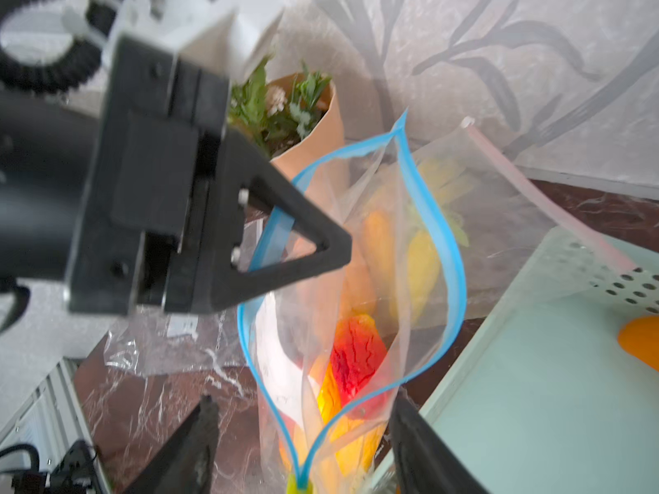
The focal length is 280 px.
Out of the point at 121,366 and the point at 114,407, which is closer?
the point at 114,407

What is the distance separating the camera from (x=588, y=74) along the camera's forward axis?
349mm

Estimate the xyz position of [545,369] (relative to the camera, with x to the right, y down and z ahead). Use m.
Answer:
(0.228, 0.121, 0.321)

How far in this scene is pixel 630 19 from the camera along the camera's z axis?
30.1 centimetres

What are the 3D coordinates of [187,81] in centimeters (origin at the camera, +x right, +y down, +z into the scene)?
(-3.8, -4.2, 7.1)

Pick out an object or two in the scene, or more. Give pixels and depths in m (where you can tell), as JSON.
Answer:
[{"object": "blue zipper", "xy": [456, 273]}, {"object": "pink zipper", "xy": [548, 204], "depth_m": 0.322}]

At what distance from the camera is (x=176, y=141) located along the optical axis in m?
0.066

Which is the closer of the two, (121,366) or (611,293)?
(611,293)

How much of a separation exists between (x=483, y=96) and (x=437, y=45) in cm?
9.5

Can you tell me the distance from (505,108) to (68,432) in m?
0.896

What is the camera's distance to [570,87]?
1.204 feet

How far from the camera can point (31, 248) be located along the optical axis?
6.9cm

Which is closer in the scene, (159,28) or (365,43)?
(159,28)

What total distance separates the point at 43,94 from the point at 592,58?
48.1 centimetres

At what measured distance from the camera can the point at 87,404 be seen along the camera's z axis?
0.489 meters

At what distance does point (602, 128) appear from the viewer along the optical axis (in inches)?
15.03

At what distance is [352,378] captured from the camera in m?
0.217

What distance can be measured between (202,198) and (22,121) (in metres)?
0.051
